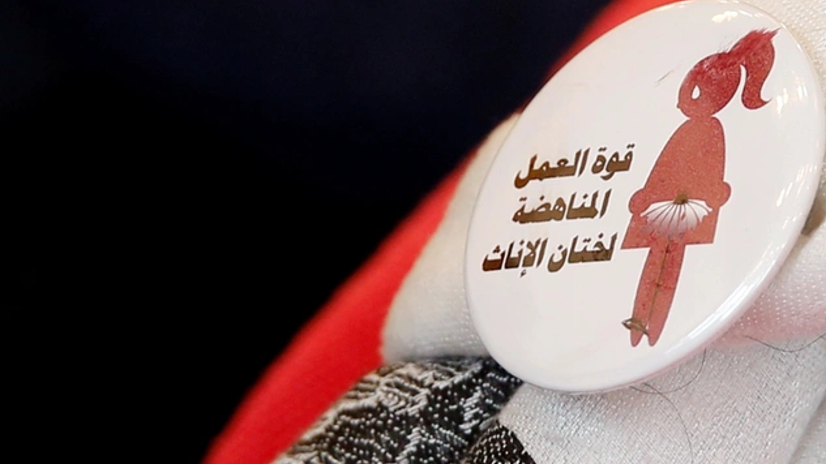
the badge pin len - 6 cm
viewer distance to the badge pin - 18 cm
